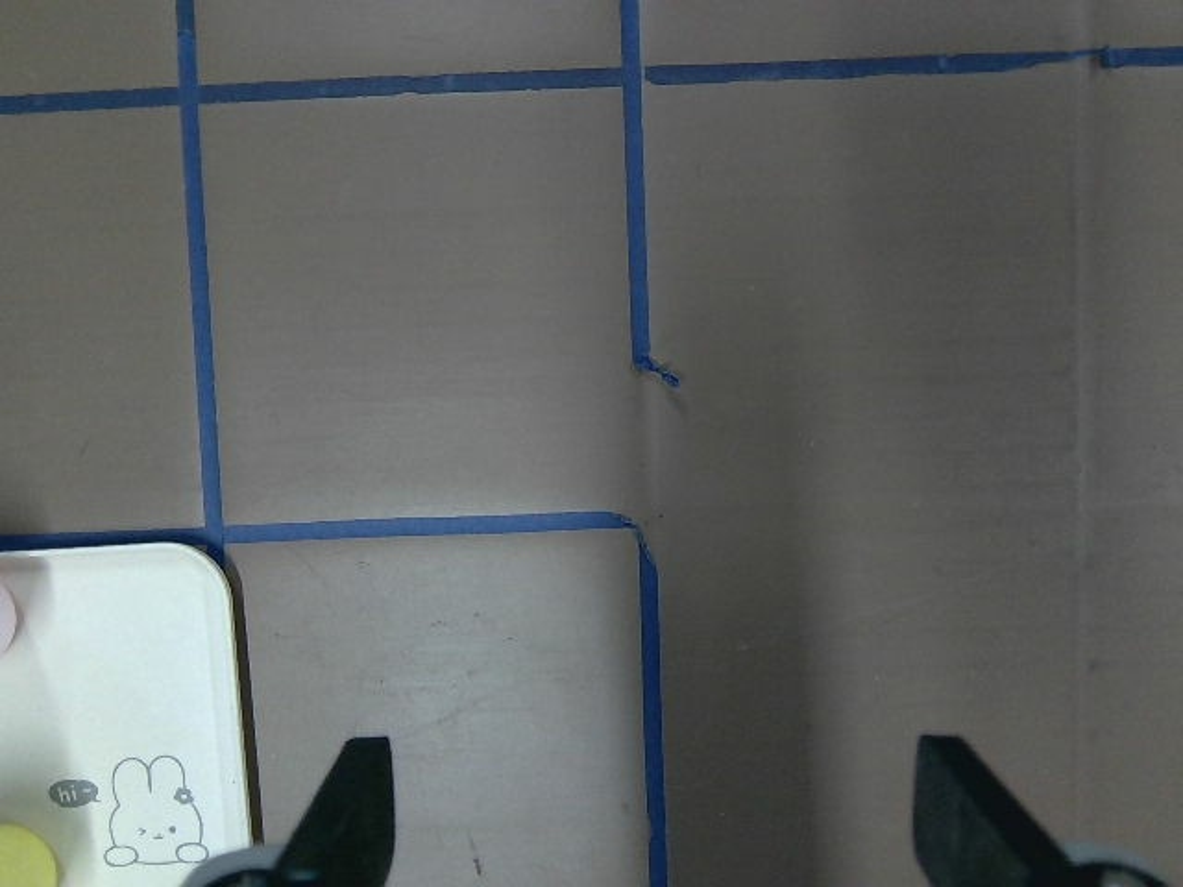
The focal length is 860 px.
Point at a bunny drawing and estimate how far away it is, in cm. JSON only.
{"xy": [154, 821], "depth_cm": 48.5}
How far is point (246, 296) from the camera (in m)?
0.470
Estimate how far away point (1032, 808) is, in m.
0.483
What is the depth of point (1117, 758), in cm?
48.1
